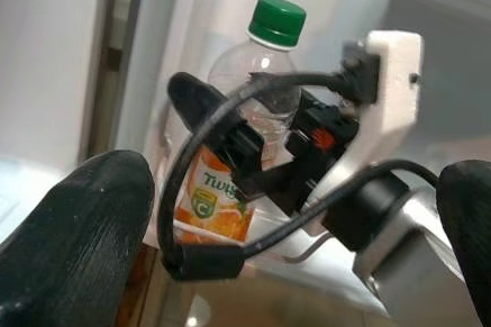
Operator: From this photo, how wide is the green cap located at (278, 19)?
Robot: 2.8 centimeters
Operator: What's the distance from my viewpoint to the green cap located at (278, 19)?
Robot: 25.3 centimeters
